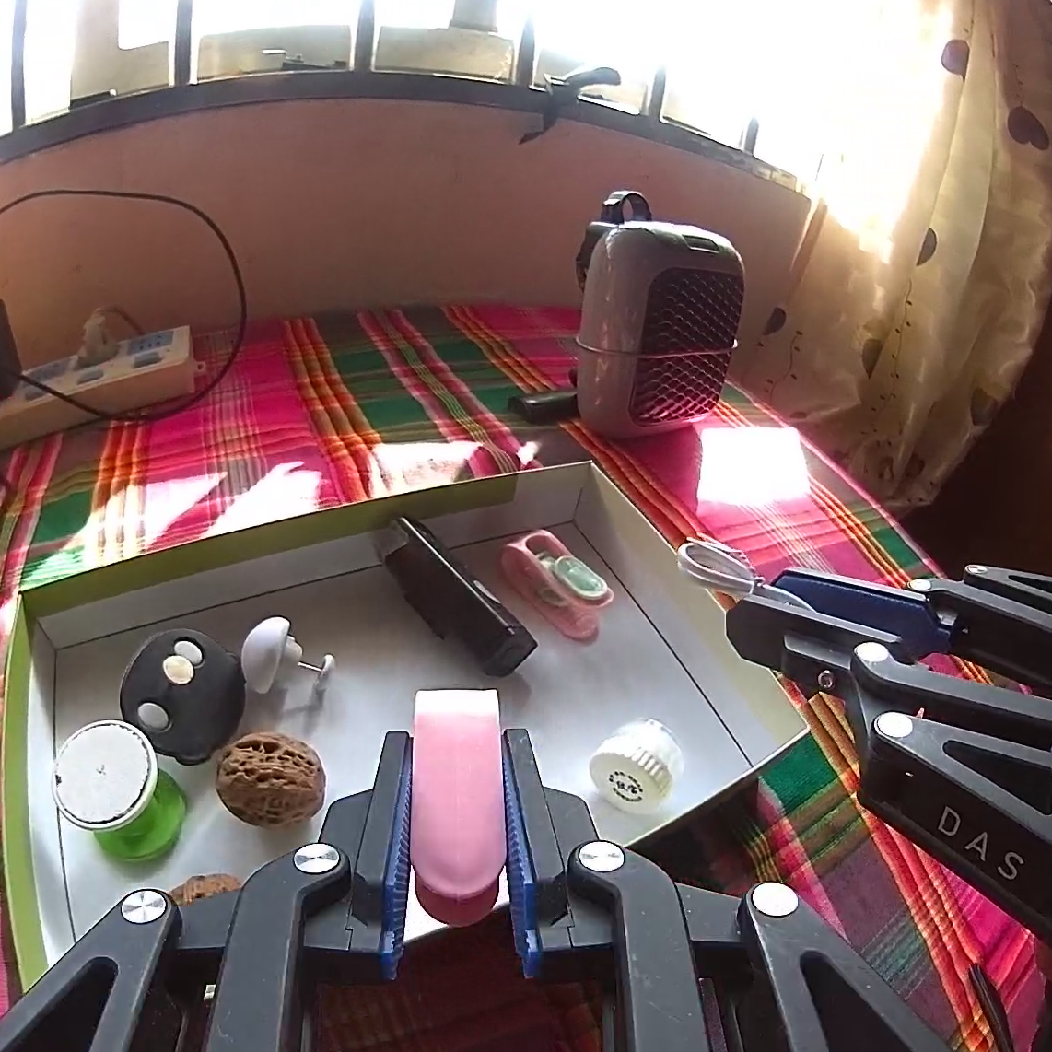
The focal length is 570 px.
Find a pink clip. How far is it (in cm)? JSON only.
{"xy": [555, 586], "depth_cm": 21.0}
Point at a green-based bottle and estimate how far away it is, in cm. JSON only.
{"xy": [122, 798], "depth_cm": 12.5}
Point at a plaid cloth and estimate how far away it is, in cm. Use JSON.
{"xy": [288, 420], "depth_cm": 30.8}
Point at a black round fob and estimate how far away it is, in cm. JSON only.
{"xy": [182, 683], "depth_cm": 16.0}
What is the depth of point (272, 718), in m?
0.182
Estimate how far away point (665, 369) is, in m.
0.287
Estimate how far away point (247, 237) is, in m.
0.364
